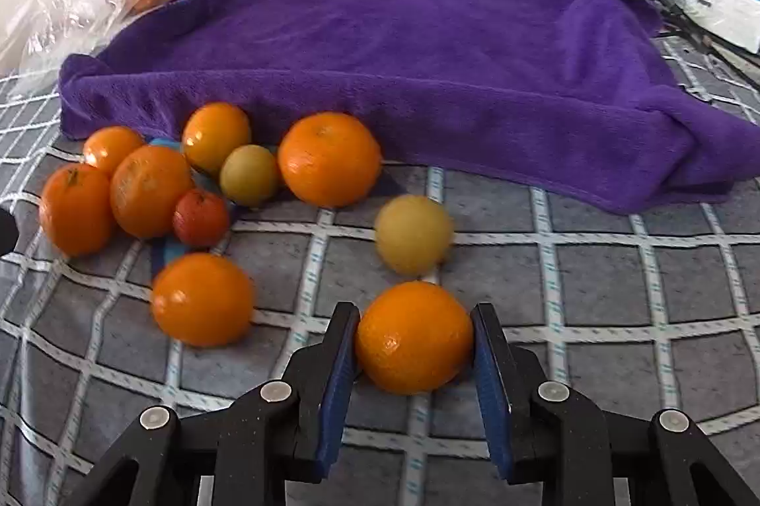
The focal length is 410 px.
With the camera turning rightward, would whatever is at the centre of the current view leave the shot later or earlier than the purple towel at <499, 67>?
(1) later
(2) earlier
Answer:
(2)
The smaller orange at <74, 201> sits toward which compass direction, east or west, if this photo was taken with the camera level and looking north?
(1) east
(2) west
Answer:
(2)
Which border of the frame, right or left, lies furthest from the smaller orange at <74, 201>?
(1) left
(2) right
Answer:
(2)
Which side of the smooth orange at <202, 296>, right or left in the camera view, faces away from the fruit at <415, 332>?
(1) right
(2) left
Answer:
(2)
